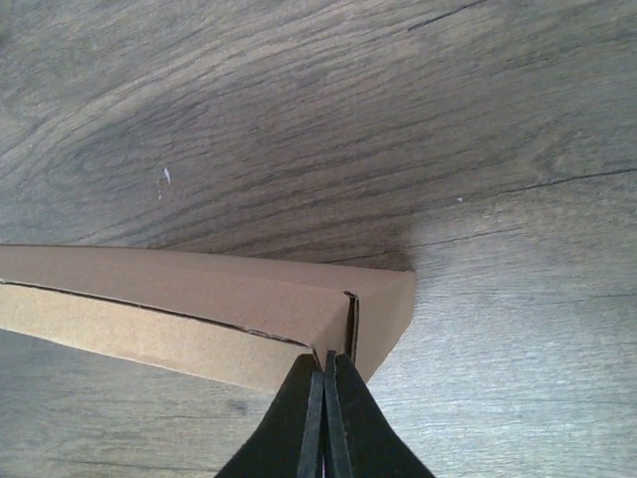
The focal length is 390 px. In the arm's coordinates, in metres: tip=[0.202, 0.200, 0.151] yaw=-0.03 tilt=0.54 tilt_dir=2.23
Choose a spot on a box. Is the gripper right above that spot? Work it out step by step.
Box: at (217, 318)
Where the gripper would land: (361, 340)
Error right in the image ≈ -0.026 m
Error up in the image ≈ 0.013 m
Image right, in the arm's axes = (cos(yaw), sin(yaw)) = (cos(-0.03), sin(-0.03)) = (1.000, -0.030)
Image up, in the arm's axes = (-sin(yaw), cos(yaw)) = (0.030, 1.000)
Move = error right × image right + error up × image up = -0.026 × (1.000, -0.030) + 0.013 × (0.030, 1.000) = (-0.026, 0.014) m
Target = tip + move = (0.202, 0.200) + (-0.026, 0.014) = (0.176, 0.214) m
Distance to move = √((-0.026)² + 0.014²) = 0.030 m
Lined up (within 0.02 m)? 0.030 ≥ 0.02, so no
